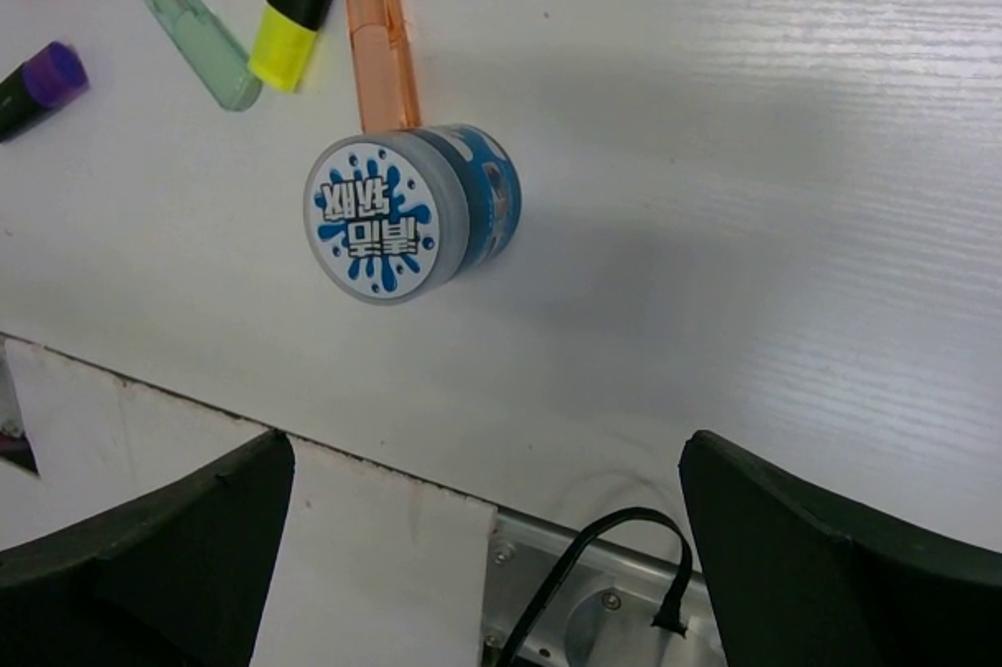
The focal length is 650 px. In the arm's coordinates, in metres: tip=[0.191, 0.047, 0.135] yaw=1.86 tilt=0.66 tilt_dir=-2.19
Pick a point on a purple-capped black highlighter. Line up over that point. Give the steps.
Purple-capped black highlighter: at (48, 79)
Where the gripper would land: (641, 289)
Error right in the picture ~ -0.336 m
Error up in the picture ~ 0.093 m
Picture right, in the arm's axes = (cos(yaw), sin(yaw)) = (cos(1.86), sin(1.86)) = (-0.285, 0.958)
Picture up, in the arm's axes = (-sin(yaw), cos(yaw)) = (-0.958, -0.285)
Move = error right * picture right + error up * picture up = -0.336 * (-0.285, 0.958) + 0.093 * (-0.958, -0.285) = (0.007, -0.348) m
New position = tip + move = (0.191, 0.047) + (0.007, -0.348) = (0.198, -0.301) m
Distance to move = sqrt(0.007**2 + (-0.348)**2) = 0.348 m
Lined up to begin with (within 0.02 m)? 0.348 >= 0.02, so no
